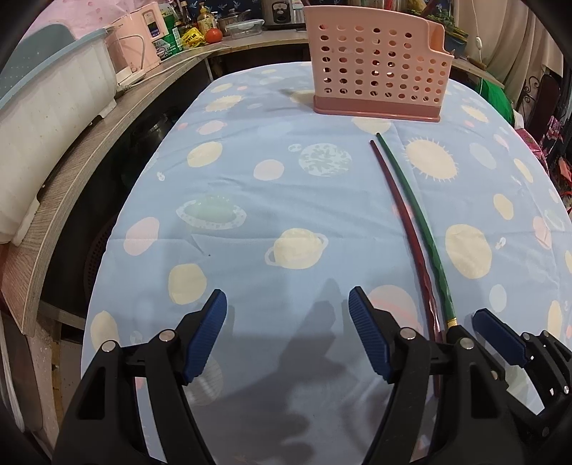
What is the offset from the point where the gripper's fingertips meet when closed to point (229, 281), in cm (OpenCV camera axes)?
(-4.1, 0.1, 2.2)

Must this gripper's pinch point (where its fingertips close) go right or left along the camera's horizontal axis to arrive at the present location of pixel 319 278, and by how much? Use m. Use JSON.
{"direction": "right", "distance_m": 0.023}

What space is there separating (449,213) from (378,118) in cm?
15.0

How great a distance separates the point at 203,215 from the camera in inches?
7.36

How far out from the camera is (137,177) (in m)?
0.49

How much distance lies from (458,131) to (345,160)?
19.8 cm

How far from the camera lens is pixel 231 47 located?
48.0cm

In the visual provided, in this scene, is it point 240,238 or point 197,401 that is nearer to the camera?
point 197,401

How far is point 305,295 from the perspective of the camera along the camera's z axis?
141 mm

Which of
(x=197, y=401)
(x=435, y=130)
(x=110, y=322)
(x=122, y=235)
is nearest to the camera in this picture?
(x=197, y=401)

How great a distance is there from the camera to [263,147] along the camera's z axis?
0.23 metres

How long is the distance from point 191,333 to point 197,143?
0.25 meters

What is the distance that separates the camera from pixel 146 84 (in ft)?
1.04

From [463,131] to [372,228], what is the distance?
240 mm

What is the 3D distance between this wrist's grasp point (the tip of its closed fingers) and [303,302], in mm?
18

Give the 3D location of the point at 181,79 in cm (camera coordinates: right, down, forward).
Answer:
(-31.0, -44.8, 47.6)

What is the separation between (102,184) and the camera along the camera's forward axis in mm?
465

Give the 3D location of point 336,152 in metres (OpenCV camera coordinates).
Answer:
(0.051, -0.081, 0.208)

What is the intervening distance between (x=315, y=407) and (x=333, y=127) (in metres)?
0.27

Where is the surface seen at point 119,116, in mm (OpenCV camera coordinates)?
(-262, -182, 234)

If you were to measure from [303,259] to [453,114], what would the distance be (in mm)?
340

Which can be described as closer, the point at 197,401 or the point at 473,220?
the point at 197,401

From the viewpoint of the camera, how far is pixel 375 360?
0.07 m

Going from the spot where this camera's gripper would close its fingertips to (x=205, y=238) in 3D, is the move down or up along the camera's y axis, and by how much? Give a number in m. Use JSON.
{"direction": "up", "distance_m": 0.030}

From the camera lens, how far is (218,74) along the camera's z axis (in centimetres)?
63.3

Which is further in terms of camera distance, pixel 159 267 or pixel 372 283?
pixel 159 267

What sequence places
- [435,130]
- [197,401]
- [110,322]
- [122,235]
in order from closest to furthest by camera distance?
1. [197,401]
2. [110,322]
3. [122,235]
4. [435,130]
